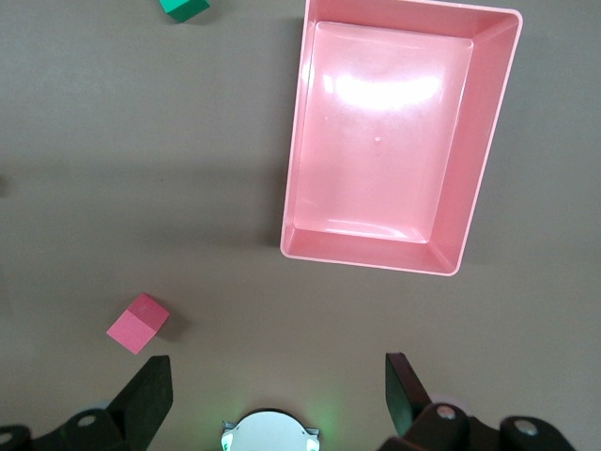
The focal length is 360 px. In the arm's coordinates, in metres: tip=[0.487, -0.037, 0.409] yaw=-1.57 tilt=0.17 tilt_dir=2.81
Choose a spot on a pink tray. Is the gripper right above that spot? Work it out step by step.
Pink tray: pixel (296, 140)
Going straight down, the gripper lands at: (307, 191)
Offset right in the picture ≈ -0.011 m
Offset up in the picture ≈ 0.080 m
Picture right, in the arm's axes = (cos(yaw), sin(yaw)) = (cos(-1.57), sin(-1.57)) = (0.001, -1.000)
Picture up, in the arm's axes = (-sin(yaw), cos(yaw)) = (1.000, 0.001)
Move = offset right × picture right + offset up × picture up = -0.011 × (0.001, -1.000) + 0.080 × (1.000, 0.001) = (0.080, 0.011) m
New position = tip + move = (0.487, -0.037) + (0.080, 0.011) = (0.567, -0.026) m
Length of the move = √(0.080² + 0.011²) = 0.081 m
Lined up (within 0.02 m)? 0.081 ≥ 0.02, so no
